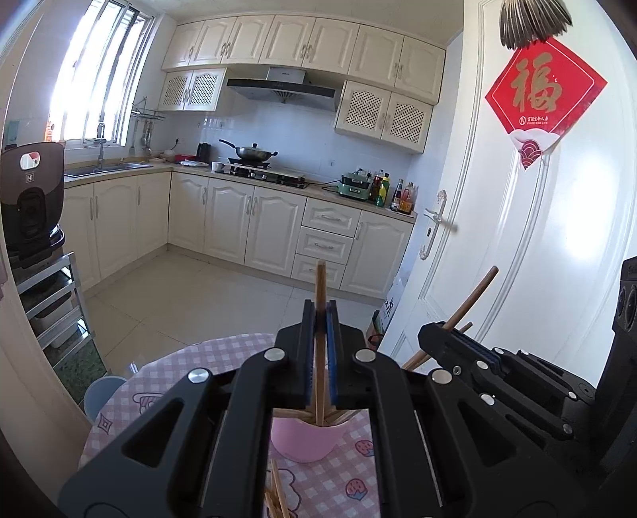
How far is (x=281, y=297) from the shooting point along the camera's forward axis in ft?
5.84

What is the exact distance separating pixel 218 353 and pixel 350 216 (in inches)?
59.56

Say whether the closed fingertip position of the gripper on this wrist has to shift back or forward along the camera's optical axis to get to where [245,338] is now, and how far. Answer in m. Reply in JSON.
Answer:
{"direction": "forward", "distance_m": 0.260}

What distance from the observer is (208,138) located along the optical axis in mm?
2158

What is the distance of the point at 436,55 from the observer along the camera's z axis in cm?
140.8

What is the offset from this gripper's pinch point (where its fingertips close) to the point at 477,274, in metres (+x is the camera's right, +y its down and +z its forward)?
(0.399, 0.040, 0.402)

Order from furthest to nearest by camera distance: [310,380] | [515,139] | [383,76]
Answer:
1. [383,76]
2. [515,139]
3. [310,380]

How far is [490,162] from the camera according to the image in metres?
0.53

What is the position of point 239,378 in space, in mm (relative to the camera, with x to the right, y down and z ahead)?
(-25, 40, 64)

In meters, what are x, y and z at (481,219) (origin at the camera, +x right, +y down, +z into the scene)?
(0.426, -0.068, 0.550)

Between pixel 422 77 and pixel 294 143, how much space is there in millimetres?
1285

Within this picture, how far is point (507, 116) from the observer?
43.6 centimetres

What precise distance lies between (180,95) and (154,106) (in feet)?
1.01

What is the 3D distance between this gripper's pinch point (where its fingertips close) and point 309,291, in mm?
1871

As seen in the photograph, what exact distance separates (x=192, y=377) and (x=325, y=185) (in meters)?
2.22

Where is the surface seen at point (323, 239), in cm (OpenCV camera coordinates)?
(1.6, -4.6, 183.1)

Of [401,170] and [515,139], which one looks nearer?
[515,139]

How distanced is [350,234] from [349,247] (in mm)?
99

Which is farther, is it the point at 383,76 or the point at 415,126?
the point at 415,126

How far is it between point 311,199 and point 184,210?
1097 millimetres

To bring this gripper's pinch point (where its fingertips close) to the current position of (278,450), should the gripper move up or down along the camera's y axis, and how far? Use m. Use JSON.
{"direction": "down", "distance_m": 0.207}

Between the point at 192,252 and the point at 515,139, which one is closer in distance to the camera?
the point at 515,139

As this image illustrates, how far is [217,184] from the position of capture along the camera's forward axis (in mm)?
1765

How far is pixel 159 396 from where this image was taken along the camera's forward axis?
0.744 feet

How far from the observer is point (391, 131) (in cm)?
176.9

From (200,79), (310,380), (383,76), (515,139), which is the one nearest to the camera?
(310,380)

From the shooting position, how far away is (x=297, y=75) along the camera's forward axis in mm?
1621
